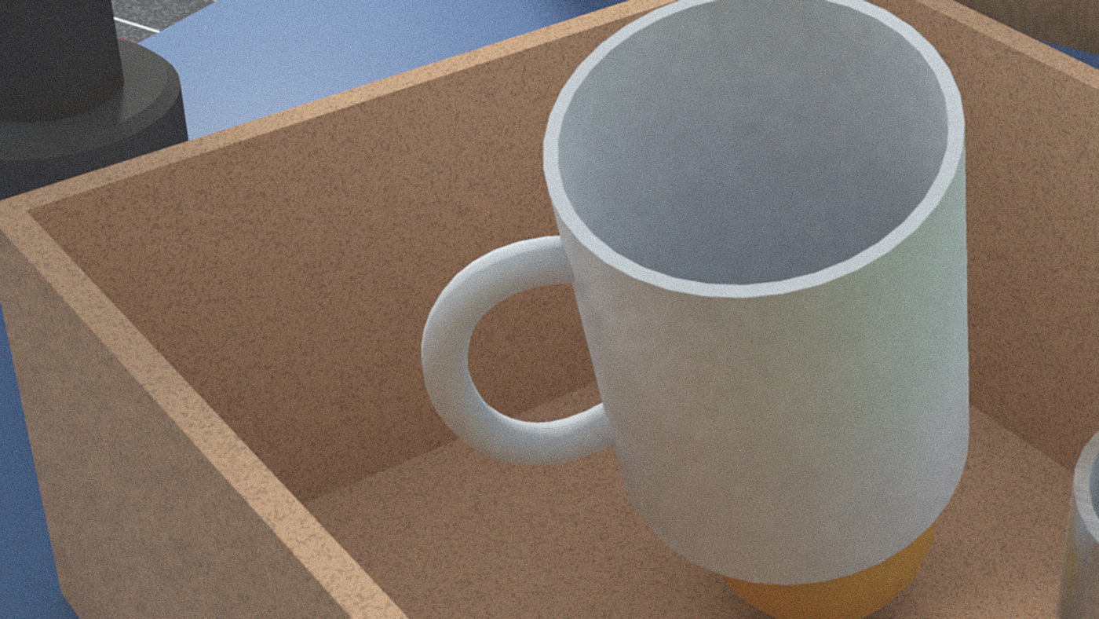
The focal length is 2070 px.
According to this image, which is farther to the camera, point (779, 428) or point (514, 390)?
point (514, 390)

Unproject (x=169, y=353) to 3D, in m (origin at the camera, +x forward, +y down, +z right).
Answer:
(0.530, 0.011, -0.098)

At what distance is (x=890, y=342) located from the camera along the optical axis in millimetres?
414

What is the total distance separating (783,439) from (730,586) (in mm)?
105

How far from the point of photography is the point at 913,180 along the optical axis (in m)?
0.46

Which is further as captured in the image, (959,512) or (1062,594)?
(959,512)

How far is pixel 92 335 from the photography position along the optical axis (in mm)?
445

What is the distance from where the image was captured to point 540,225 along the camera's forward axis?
0.58 metres

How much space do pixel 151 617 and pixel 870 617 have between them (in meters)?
0.18

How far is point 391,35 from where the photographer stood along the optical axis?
840 mm

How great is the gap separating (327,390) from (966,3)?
1.359 ft

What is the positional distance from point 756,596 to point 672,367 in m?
0.11

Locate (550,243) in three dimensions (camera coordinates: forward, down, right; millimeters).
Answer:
(428, -14, 0)

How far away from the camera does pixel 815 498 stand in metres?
0.45

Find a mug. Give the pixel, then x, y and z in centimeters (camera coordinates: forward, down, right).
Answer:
(746, 192), at (49.1, -2.8, 4.7)

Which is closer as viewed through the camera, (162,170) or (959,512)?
(162,170)

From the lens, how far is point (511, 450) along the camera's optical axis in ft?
1.54

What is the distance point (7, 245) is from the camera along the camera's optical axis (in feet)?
1.58
